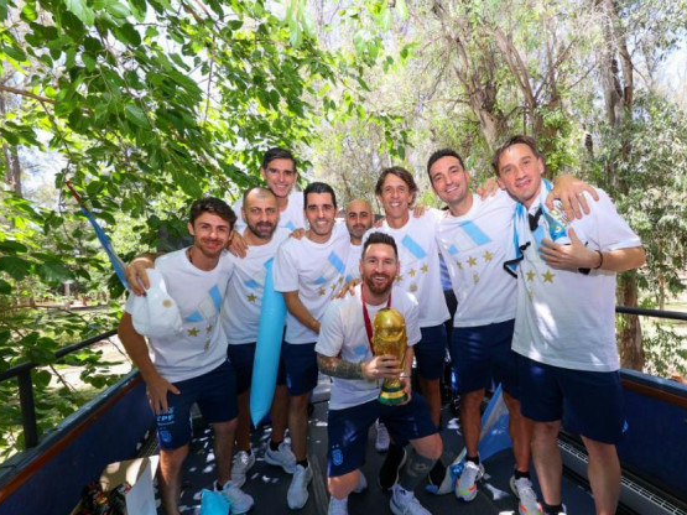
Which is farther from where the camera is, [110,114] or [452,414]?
[452,414]

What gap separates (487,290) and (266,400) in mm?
1890

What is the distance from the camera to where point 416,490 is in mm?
3144

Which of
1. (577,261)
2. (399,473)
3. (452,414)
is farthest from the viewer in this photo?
(452,414)

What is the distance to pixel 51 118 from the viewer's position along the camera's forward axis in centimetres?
349

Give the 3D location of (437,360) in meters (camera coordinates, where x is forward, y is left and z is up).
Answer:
(3.26, -0.75, -0.82)

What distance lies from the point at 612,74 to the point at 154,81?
10.0m

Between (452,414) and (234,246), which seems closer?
(234,246)

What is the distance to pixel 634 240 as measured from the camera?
2019 mm

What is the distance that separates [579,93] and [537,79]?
1.07 meters

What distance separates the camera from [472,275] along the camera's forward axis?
294 cm

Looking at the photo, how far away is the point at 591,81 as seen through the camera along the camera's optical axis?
31.5 feet

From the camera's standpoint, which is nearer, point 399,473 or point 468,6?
point 399,473

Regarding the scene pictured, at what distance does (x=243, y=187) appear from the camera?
456cm

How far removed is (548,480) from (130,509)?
231cm

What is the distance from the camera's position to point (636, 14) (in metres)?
8.01

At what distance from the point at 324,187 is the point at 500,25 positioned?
782 centimetres

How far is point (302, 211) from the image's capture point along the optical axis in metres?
3.94

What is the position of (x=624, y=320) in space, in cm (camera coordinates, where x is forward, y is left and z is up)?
(943, -674, -150)

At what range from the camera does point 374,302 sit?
2686 millimetres

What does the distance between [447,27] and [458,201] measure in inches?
304

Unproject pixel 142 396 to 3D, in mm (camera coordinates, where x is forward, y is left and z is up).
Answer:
(4147, 1866, -1313)

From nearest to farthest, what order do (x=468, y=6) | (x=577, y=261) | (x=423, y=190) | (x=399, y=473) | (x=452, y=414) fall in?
(x=577, y=261) < (x=399, y=473) < (x=452, y=414) < (x=468, y=6) < (x=423, y=190)
